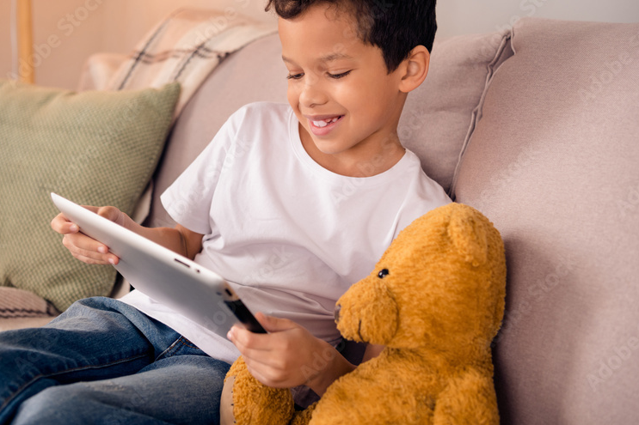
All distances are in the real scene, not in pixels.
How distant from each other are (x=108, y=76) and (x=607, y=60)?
1.26 metres

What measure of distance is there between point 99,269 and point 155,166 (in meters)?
0.25

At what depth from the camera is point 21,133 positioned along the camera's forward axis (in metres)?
1.27

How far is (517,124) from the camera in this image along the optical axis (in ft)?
2.89

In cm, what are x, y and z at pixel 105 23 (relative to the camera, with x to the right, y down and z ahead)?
(-93, -82, 254)

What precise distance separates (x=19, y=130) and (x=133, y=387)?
803mm

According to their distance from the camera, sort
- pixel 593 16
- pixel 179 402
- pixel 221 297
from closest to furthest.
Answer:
1. pixel 221 297
2. pixel 179 402
3. pixel 593 16

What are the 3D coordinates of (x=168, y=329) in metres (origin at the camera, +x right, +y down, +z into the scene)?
(-0.23, 0.17, 0.90)

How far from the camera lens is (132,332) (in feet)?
2.91

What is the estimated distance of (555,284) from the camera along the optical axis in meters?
0.73

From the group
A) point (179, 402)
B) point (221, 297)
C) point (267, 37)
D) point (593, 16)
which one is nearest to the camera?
point (221, 297)

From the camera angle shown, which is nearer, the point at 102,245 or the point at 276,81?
the point at 102,245

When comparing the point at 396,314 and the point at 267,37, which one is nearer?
the point at 396,314

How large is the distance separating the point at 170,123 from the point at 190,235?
37 centimetres

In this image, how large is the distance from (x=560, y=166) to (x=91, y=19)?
2.27m

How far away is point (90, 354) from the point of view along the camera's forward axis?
80 centimetres

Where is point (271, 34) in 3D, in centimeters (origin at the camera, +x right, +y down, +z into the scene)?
(-11, -41, 136)

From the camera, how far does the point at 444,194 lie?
0.93 meters

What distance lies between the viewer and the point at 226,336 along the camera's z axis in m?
0.73

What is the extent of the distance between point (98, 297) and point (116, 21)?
1.85 metres

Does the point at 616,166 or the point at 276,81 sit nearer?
the point at 616,166

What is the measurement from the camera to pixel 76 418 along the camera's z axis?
631 mm

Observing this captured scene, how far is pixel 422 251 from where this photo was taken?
671 millimetres
